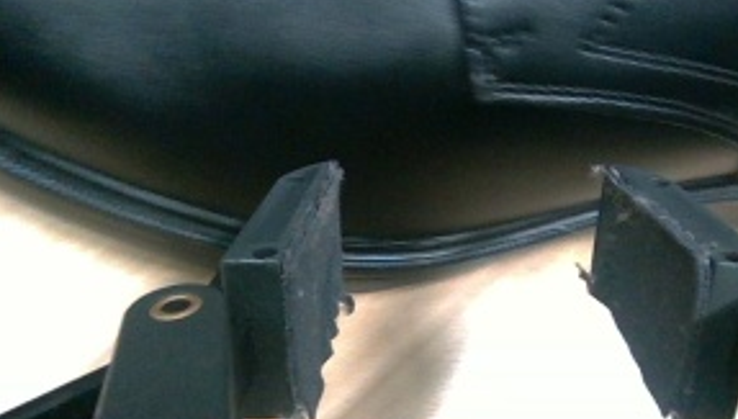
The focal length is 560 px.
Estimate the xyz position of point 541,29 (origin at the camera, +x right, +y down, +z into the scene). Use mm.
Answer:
(32, -34, 101)

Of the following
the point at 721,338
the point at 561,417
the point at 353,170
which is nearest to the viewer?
the point at 721,338

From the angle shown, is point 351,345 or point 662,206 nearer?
point 662,206

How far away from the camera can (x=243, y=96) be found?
0.111 m

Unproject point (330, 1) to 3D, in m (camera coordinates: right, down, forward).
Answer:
(-0.007, -0.039, 0.104)

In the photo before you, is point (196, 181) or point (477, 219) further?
point (477, 219)

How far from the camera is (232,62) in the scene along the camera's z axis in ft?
0.358

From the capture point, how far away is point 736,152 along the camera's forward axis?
11.6cm

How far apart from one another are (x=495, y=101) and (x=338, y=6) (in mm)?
35

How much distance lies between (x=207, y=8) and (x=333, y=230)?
50mm

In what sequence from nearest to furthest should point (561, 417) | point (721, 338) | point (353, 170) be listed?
point (721, 338)
point (353, 170)
point (561, 417)

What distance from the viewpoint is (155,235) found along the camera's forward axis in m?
0.130

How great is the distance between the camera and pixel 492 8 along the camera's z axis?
100 mm

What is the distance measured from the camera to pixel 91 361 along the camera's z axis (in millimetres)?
122

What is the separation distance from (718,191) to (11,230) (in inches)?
6.50

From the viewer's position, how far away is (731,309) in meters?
0.068

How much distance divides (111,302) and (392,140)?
71mm

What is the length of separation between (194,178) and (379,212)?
37 millimetres

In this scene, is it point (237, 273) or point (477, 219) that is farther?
point (477, 219)

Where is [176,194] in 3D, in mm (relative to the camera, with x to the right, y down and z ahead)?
(-40, -3, 122)

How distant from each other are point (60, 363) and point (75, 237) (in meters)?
0.028

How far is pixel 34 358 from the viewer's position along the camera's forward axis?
0.121m

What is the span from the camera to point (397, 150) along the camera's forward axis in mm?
115
